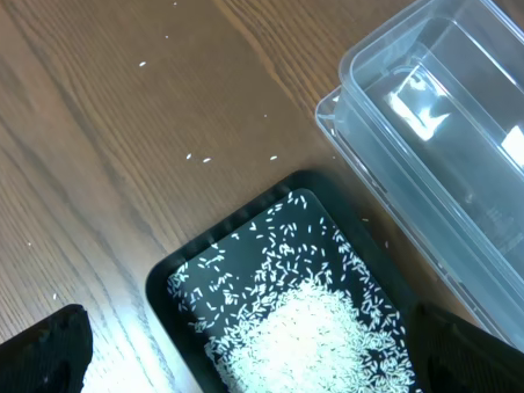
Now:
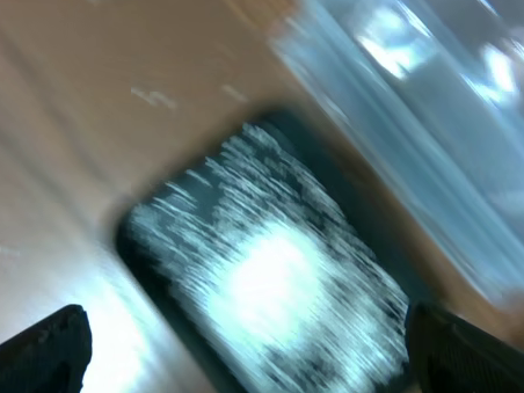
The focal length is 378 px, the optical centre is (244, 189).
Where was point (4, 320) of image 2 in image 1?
hidden
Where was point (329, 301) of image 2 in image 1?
[354, 363]
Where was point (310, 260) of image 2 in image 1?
[337, 319]
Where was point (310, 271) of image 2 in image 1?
[337, 331]
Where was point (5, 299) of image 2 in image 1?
hidden
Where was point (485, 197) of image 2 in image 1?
[518, 265]
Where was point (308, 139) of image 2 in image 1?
[339, 199]
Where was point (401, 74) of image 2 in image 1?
[431, 140]
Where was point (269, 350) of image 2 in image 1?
out of view
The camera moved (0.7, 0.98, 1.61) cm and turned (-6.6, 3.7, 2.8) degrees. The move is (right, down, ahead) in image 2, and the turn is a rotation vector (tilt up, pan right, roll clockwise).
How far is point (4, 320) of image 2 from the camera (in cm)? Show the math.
Same point in image 1: hidden, so can't triangulate
Estimated depth ≈ 33.6 cm
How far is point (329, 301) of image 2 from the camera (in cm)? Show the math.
Same point in image 1: (354, 363)
Lens distortion: small
With the camera's turn undone = (354, 363) rotated by (6.6, -3.7, -2.8) degrees = (331, 306)
Disparity in y = 306 - 301 = 5 px, too small to triangulate
Estimated depth ≈ 34.6 cm
